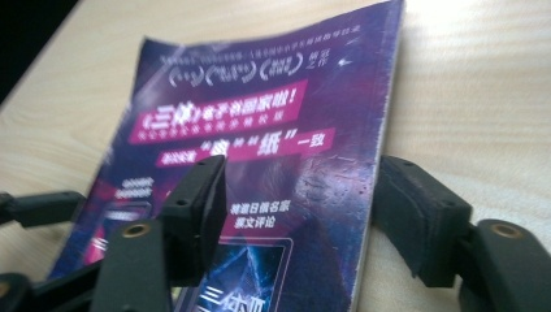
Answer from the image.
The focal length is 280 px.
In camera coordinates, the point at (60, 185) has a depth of 24.4 centimetres.
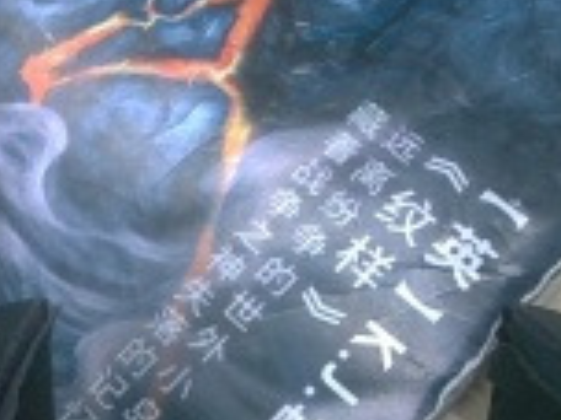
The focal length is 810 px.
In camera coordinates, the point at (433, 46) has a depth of 12.6 centimetres.
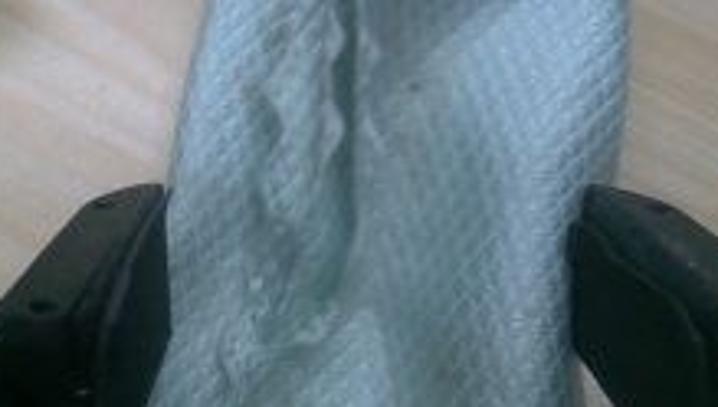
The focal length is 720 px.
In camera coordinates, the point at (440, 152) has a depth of 9.9 centimetres.
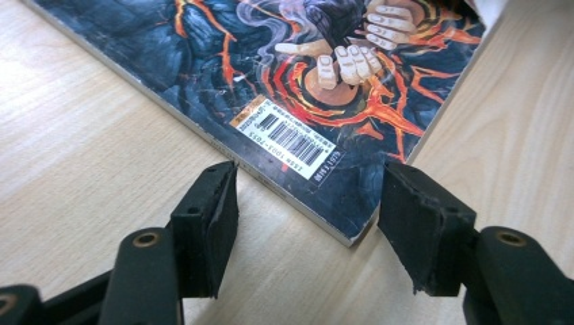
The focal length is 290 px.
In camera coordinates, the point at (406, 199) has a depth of 8.1 centimetres.
